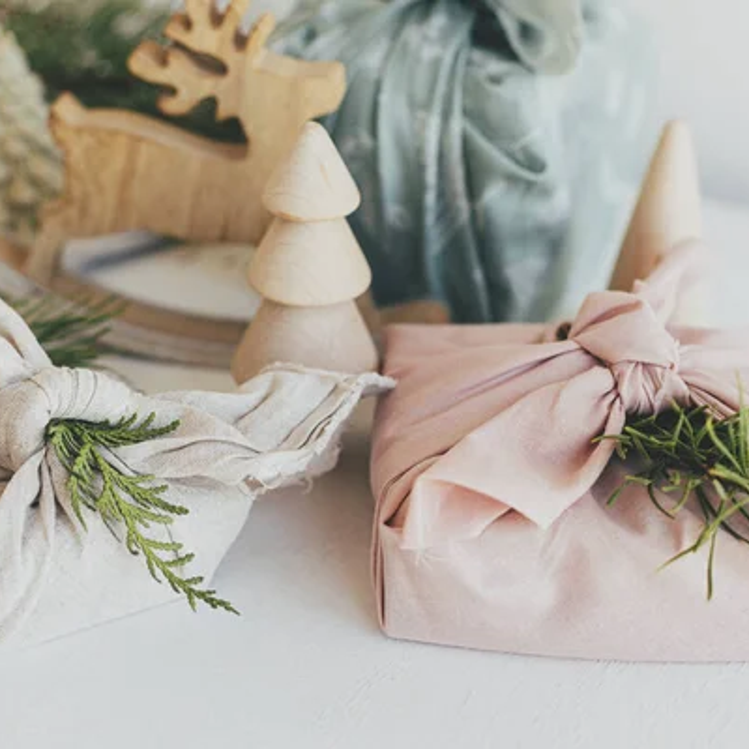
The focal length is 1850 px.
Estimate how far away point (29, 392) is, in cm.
61.3
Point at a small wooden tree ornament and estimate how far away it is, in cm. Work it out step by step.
Location: (309, 268)
Edge pixels: (304, 364), (317, 124)
Span in the image = sqrt((317 - 304)^2 + (364 - 124)^2) = 240 px
Real span ≈ 8.7 cm
Distance from the camera = focal length * real span / span in the image = 1850 * 8.7 / 240 = 67.1 cm
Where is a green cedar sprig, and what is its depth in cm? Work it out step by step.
Location: (128, 499)
Edge pixels: (72, 420), (233, 613)
Span in the image = sqrt((233 - 72)^2 + (613 - 420)^2) = 251 px
Real span ≈ 8.3 cm
Distance from the camera = focal length * real span / span in the image = 1850 * 8.3 / 251 = 61.2 cm
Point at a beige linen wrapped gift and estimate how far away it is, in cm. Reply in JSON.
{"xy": [17, 482], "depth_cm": 61.0}
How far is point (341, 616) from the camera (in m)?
0.64
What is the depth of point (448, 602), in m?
0.61
